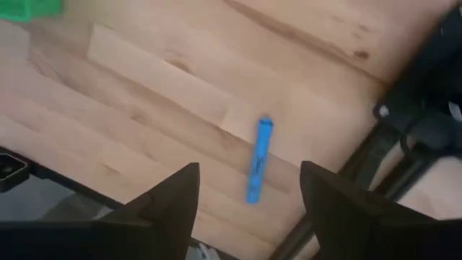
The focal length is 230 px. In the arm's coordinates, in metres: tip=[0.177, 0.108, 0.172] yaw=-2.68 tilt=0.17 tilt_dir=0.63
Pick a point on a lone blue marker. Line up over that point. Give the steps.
Lone blue marker: at (258, 160)
Where the gripper would land: (263, 89)
Offset right in the image ≈ -0.002 m
Offset up in the image ≈ -0.089 m
Image right, in the arm's axes = (cos(yaw), sin(yaw)) = (cos(-2.68), sin(-2.68)) = (-0.895, -0.445)
Image up, in the arm's axes = (-sin(yaw), cos(yaw)) = (0.445, -0.895)
Move = offset right · image right + offset up · image up = -0.002 · (-0.895, -0.445) + (-0.089) · (0.445, -0.895) = (-0.038, 0.081) m
New position = tip + move = (0.177, 0.108) + (-0.038, 0.081) = (0.139, 0.189) m
Length of the move = √((-0.038)² + 0.081²) = 0.089 m
Lined up to begin with (within 0.02 m)? 0.089 ≥ 0.02, so no
